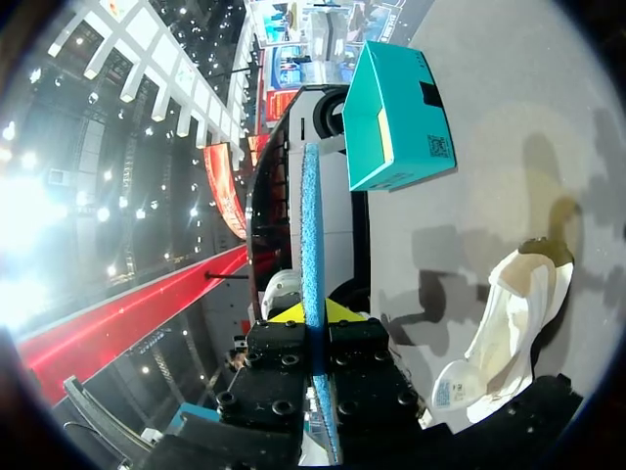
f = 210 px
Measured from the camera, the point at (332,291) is 2736 mm away.
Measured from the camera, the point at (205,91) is 5038 mm away.
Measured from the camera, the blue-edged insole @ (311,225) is 88 mm away.
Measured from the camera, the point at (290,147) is 2605 mm away.
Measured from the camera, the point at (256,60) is 5672 mm away.
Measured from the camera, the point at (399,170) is 373 mm away.
